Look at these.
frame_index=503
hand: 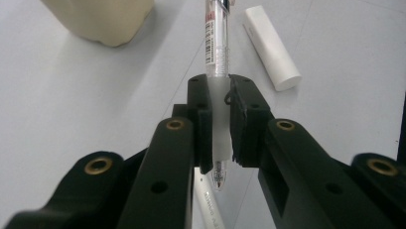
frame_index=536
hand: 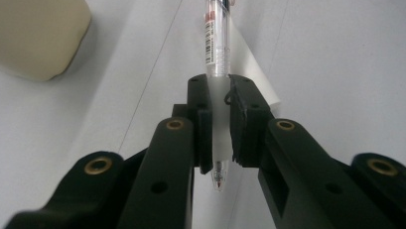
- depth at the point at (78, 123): 17 centimetres.
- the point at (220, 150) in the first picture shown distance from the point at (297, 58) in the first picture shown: 16 centimetres.
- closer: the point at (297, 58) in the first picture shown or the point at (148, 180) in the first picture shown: The point at (148, 180) in the first picture shown.
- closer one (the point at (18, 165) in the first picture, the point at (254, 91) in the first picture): The point at (254, 91) in the first picture.
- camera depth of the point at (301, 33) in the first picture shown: 23 centimetres.
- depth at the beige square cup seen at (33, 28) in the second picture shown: 14 centimetres.
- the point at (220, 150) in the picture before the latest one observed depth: 10 centimetres.
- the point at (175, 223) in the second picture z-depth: 4 centimetres.
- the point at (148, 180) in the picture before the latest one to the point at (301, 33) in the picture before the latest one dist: 23 centimetres.
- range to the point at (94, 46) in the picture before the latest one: 23 centimetres.
